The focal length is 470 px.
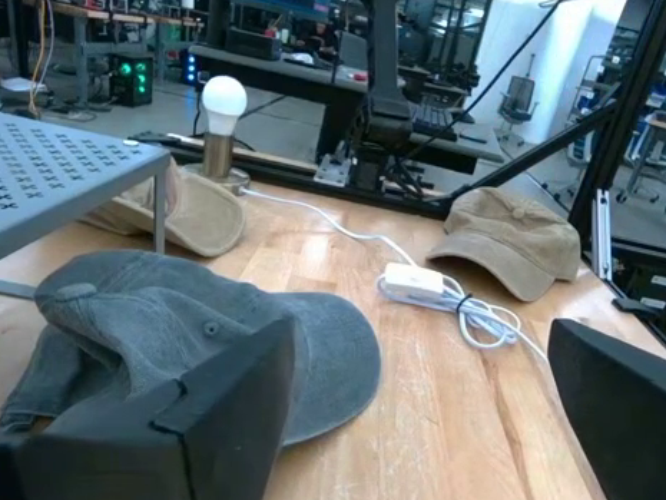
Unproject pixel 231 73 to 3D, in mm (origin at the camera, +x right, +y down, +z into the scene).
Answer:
(-252, -442, 1192)

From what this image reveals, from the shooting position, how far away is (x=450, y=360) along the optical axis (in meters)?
0.40

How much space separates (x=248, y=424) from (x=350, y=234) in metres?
0.54

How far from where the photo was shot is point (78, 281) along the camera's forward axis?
0.26 meters

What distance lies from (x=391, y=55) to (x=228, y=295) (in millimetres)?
556

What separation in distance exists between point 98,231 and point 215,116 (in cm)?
24.2

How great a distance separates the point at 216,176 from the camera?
27.30 inches

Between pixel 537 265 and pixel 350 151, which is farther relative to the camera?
pixel 350 151

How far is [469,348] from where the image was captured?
41.8 centimetres

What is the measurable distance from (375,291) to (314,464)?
0.775ft

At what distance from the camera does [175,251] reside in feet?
1.60

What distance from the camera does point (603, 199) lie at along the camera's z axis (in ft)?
2.28

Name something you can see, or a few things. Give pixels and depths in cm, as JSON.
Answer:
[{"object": "adapter block", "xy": [417, 285], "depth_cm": 45.6}]

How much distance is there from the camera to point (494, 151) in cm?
114.5

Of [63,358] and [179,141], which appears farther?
[179,141]

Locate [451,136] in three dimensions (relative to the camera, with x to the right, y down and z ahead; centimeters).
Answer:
(30.1, -28.5, 114.8)

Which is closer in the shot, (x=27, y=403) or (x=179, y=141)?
(x=27, y=403)

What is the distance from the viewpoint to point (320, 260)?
0.54 m
